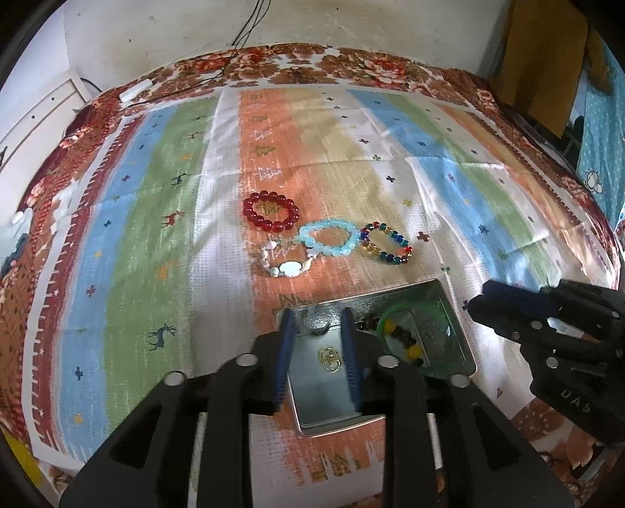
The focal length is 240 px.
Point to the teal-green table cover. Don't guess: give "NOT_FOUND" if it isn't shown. NOT_FOUND
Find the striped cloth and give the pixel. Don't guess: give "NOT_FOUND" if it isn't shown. 448,183
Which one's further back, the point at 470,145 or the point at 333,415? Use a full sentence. Given the point at 470,145 and the point at 333,415, the farther one from the lens is the point at 470,145.
